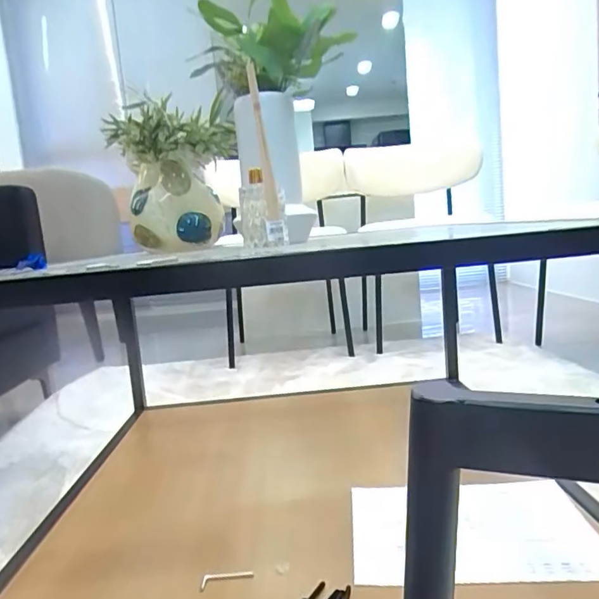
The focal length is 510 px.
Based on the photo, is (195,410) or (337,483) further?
(195,410)

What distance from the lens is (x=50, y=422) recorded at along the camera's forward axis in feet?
4.568

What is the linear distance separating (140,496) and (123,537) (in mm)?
109

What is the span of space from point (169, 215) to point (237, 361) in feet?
3.623

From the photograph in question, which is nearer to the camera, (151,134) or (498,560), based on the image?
(498,560)

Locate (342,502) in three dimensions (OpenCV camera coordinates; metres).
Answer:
(0.061, 0.291, 0.728)

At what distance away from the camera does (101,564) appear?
2.204 ft

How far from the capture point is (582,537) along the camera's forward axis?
60.7 cm

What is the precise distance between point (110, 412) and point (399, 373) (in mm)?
891

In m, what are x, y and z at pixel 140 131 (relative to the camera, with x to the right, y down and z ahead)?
(-0.267, -0.283, 0.855)

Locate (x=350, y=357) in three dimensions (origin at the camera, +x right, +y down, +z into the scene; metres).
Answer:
(0.182, 0.207, 1.816)

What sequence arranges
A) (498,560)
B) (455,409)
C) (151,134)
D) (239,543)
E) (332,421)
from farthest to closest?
(332,421) > (151,134) > (239,543) > (498,560) > (455,409)

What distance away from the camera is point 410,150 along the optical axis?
2.240m

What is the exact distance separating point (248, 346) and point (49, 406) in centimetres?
98.9

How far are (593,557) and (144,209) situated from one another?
82.4 cm

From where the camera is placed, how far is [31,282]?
41.6 cm

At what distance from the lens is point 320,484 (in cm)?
79.0

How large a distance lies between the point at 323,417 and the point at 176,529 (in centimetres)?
44.9

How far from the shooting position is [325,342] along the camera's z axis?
2.284 meters

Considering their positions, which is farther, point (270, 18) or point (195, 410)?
point (195, 410)

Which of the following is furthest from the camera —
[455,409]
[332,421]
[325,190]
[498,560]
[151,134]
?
[325,190]

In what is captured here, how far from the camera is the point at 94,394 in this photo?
62.55 inches

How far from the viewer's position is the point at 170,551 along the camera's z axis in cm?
67.4
